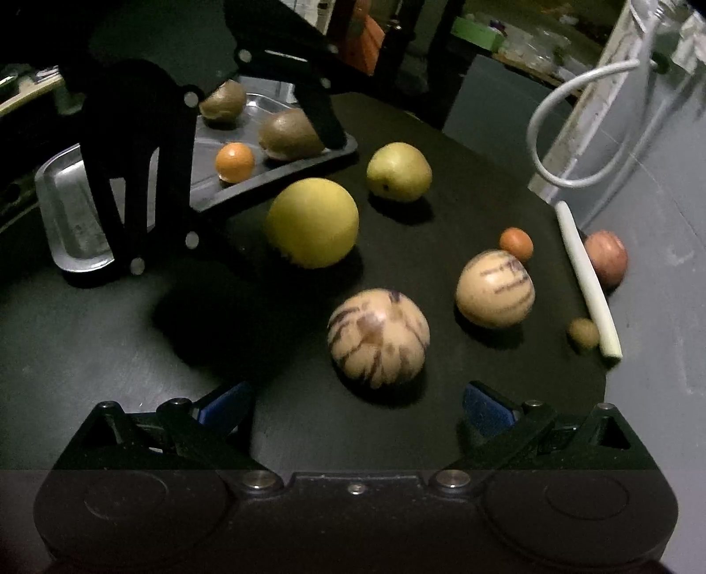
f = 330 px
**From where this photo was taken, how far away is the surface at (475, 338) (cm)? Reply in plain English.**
Relative to the camera, the surface at (475, 338) sits at a depth of 21.5 cm.

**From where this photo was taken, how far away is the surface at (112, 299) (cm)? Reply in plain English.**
Relative to the camera, the surface at (112, 299) sits at a depth of 16.0 cm.

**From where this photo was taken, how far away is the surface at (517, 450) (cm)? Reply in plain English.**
Relative to the camera, the surface at (517, 450) sits at a depth of 6.6 cm.

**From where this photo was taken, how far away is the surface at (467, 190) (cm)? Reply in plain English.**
Relative to the camera, the surface at (467, 190) sits at a depth of 34.7 cm.

